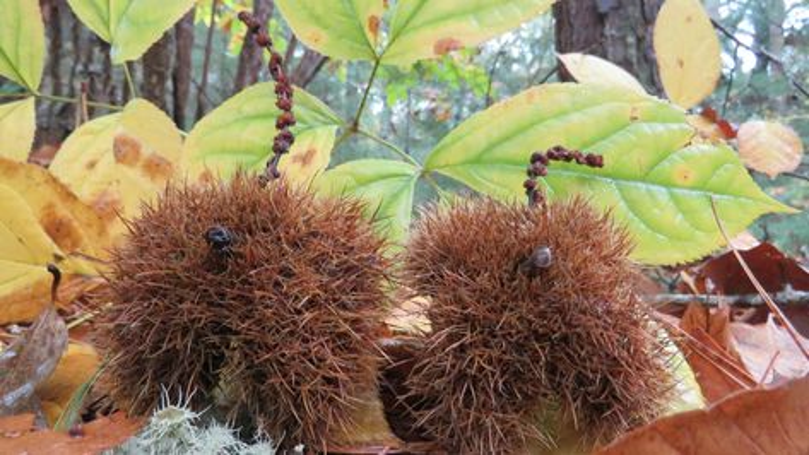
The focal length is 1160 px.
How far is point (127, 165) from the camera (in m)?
0.35
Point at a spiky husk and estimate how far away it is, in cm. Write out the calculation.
Position in the image: (248, 305)
Edge pixels: (108, 295), (382, 319)
Size in the image = sqrt((382 - 108)^2 + (319 - 295)^2) = 275 px
Actual size: about 5.7 cm
Distance from the camera = focal length * actual size / size in the image = 1160 * 5.7 / 275 = 24.0 cm
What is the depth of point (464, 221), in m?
0.26
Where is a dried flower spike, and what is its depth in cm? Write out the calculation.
Position in the image: (281, 96)
Edge pixels: (248, 12), (279, 177)
Size in the image = sqrt((279 - 248)^2 + (177 - 12)^2) = 168 px
Actual size: about 3.8 cm
Distance from the camera = focal length * actual size / size in the image = 1160 * 3.8 / 168 = 26.2 cm
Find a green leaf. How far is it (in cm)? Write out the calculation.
Position in the image: (630, 170)
Edge pixels: (455, 129), (787, 211)
Size in the image = sqrt((787 - 455)^2 + (211 - 129)^2) = 342 px
Actual size: about 9.1 cm
Distance from the camera = focal length * actual size / size in the image = 1160 * 9.1 / 342 = 30.9 cm
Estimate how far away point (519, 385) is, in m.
0.24
